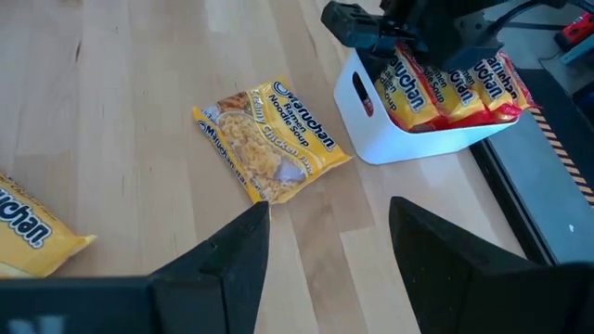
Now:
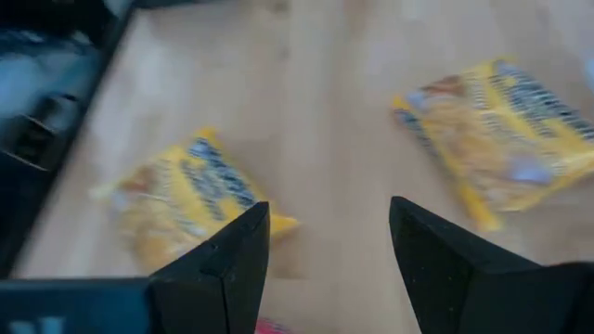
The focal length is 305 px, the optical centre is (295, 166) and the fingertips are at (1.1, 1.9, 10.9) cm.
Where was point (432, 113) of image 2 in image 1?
[224, 126]
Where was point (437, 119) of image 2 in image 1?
[228, 131]
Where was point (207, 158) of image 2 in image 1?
out of view
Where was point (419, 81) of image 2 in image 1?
[219, 92]
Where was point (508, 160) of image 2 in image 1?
[277, 164]
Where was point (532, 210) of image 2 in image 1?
[291, 201]
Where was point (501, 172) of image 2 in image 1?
[273, 174]
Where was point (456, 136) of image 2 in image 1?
[242, 147]
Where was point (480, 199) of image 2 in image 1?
[259, 196]
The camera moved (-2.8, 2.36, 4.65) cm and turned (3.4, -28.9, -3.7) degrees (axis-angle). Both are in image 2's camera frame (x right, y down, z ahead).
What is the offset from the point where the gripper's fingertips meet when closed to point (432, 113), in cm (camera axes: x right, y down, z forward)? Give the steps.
Match in image 1: (224, 126)
Lens distortion: small
Corrected for the turn = (224, 126) rotated by (-3.4, 28.9, 3.7) degrees = (383, 145)
Parallax in x = 383 - 432 = -49 px
Pixels from centre = 383 - 295 = 88 px
Depth = (focal length * move right - pixels from centre * move ahead) / parallax = (305 * (-2.8) - 88 * 4.65) / (-49) = (-854 - 409.2) / (-49) = -1263.2 / (-49) = 25.8 cm
Right of the camera = (x - centre x) * depth / focal length = (432 - 295) * 25.8 / 305 = 11.6 cm
Down from the camera = (y - centre y) * depth / focal length = (113 - 166) * 25.8 / 305 = -4.5 cm
From the fingertips = (right, down, depth) - fingertips = (11.6, -4.5, 25.8) - (1.1, 1.9, 10.9) = (10.5, -6.4, 14.9) cm
Is that point where the fingertips would close? no
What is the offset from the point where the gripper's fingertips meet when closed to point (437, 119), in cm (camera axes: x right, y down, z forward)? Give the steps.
Match in image 1: (228, 131)
Lens distortion: small
Corrected for the turn = (228, 131) rotated by (-3.4, 28.9, 3.7) degrees = (387, 150)
Parallax in x = 387 - 437 = -50 px
Pixels from centre = 387 - 295 = 92 px
Depth = (focal length * move right - pixels from centre * move ahead) / parallax = (305 * (-2.8) - 92 * 4.65) / (-50) = (-854 - 427.8) / (-50) = -1281.8 / (-50) = 25.6 cm
Right of the camera = (x - centre x) * depth / focal length = (437 - 295) * 25.6 / 305 = 11.9 cm
Down from the camera = (y - centre y) * depth / focal length = (119 - 166) * 25.6 / 305 = -3.9 cm
From the fingertips = (right, down, depth) - fingertips = (11.9, -3.9, 25.6) - (1.1, 1.9, 10.9) = (10.8, -5.8, 14.7) cm
Is that point where the fingertips would close? no
